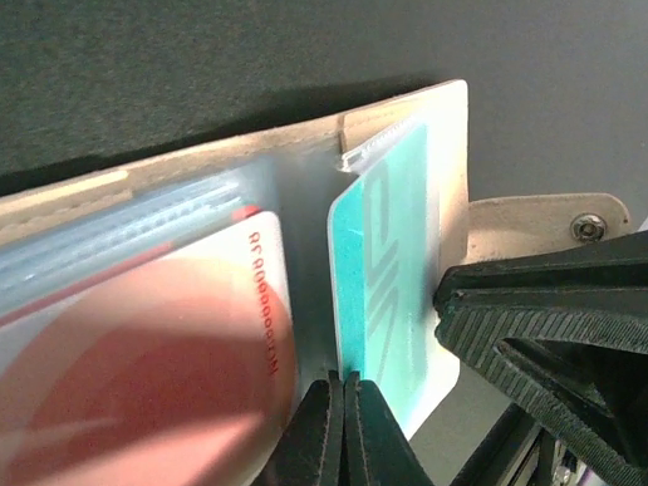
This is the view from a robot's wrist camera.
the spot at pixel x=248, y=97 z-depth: 85 mm
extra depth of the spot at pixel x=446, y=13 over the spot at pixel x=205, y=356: 50 mm
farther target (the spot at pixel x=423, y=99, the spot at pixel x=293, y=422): the spot at pixel x=423, y=99
